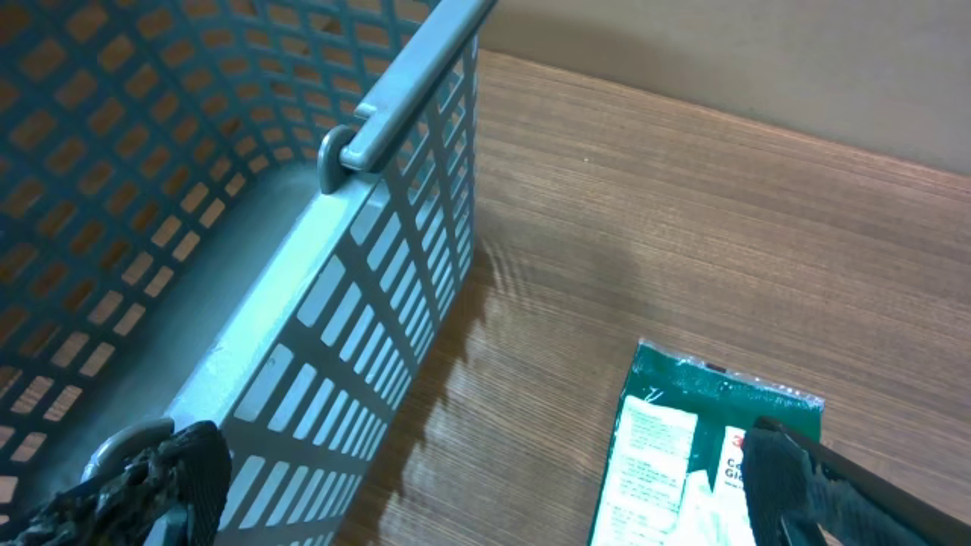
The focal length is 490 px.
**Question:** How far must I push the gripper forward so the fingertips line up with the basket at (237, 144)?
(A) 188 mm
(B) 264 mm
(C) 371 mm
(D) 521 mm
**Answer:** C

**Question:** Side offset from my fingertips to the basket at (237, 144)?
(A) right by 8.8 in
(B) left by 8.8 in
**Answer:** B

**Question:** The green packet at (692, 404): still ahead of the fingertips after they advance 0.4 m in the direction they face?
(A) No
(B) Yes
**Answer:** A

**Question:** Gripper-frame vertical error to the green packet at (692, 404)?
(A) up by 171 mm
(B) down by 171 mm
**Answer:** B

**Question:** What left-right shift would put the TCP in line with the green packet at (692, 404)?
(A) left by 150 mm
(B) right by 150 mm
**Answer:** B

